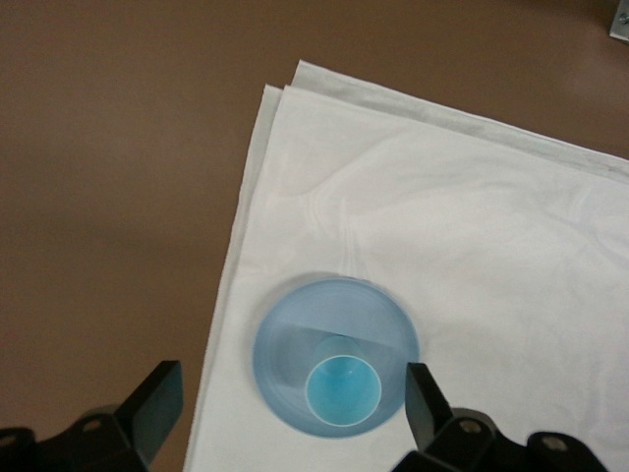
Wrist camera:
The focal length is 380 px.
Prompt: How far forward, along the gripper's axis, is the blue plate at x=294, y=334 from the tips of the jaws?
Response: The fingertips would come level with the blue plate at x=294, y=334 after a forward move of 11.5 in.

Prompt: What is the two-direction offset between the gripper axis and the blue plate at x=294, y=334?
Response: In the gripper frame, pointing the fingers straight at the blue plate at x=294, y=334 calls for a shift of 0.7 in left and 3.1 in down.

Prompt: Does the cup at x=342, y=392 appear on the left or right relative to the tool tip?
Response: Relative to my fingers, the cup at x=342, y=392 is on my right.

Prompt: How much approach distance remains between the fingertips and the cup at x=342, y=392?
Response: In the pointing direction, the distance still to close between the jaws and the cup at x=342, y=392 is 10.1 in.

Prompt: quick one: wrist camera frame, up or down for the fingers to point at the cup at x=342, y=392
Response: For the fingers to point right at the cup at x=342, y=392, the wrist-cam view says move down.

